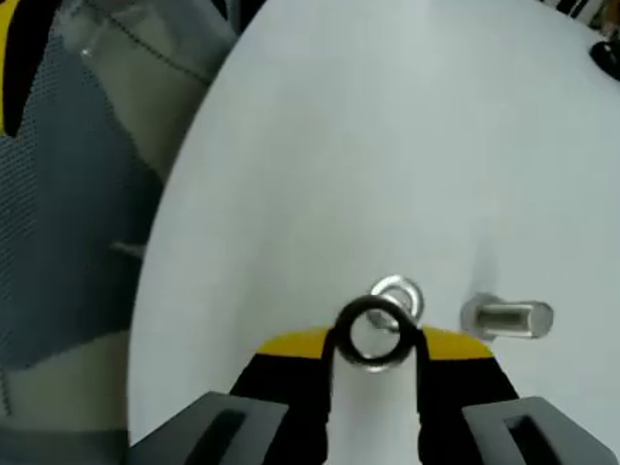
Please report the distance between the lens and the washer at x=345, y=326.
12.8 cm.
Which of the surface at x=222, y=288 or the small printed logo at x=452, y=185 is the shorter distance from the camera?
No small printed logo in view.
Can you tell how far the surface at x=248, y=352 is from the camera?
18.0 cm.
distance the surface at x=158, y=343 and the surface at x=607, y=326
35.2 cm.
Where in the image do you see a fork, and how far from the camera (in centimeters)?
Can't see any fork.
